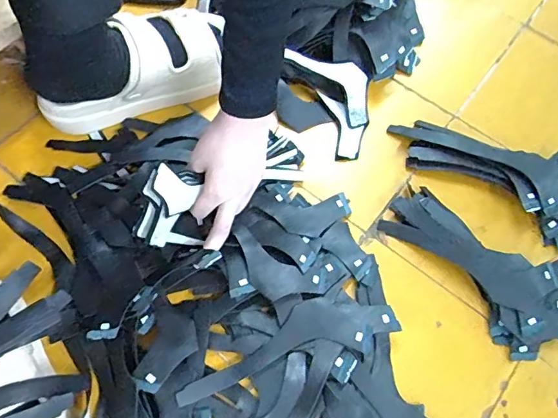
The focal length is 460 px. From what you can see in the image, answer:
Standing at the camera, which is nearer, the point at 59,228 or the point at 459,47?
the point at 59,228

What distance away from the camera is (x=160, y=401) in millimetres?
437

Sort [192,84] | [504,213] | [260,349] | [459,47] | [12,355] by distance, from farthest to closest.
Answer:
[459,47]
[192,84]
[504,213]
[260,349]
[12,355]

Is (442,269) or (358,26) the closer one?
(442,269)

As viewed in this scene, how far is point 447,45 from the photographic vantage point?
0.70 m

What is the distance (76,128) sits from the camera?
21.65 inches

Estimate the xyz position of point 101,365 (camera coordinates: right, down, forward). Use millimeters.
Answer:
(-171, 151, 451)

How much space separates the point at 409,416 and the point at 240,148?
30.7 centimetres

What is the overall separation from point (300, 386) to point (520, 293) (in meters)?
0.24

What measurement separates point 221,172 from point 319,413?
9.79 inches

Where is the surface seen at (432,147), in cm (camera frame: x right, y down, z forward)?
(17.7, -7.1, 53.2)

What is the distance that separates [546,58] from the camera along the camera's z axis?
57.4 cm

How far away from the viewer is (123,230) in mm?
510

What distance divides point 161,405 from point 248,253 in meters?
0.17

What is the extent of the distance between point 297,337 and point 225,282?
92mm

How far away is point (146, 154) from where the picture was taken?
543 mm

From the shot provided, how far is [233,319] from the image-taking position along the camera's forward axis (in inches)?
18.97

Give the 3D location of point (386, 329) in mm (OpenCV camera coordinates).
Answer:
(107, 120, 458)

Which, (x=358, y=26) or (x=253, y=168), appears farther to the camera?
(x=358, y=26)

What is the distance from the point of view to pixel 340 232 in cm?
51.1

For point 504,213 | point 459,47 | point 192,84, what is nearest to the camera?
point 504,213

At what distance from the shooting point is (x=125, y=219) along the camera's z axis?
1.690 ft

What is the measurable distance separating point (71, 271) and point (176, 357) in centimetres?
15.2
